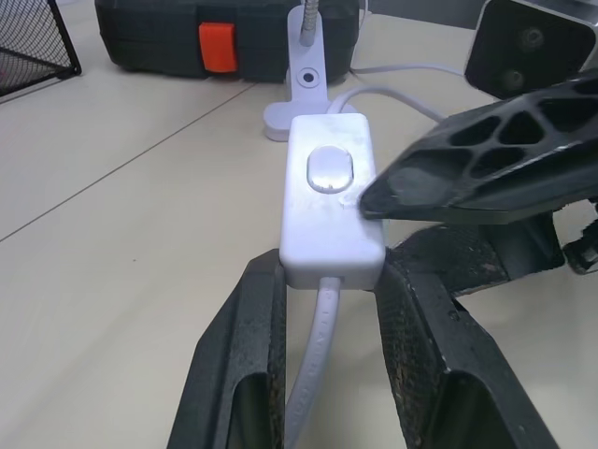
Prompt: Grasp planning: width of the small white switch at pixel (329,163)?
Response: 1.2 cm

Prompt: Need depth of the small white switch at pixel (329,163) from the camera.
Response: 9.9 cm

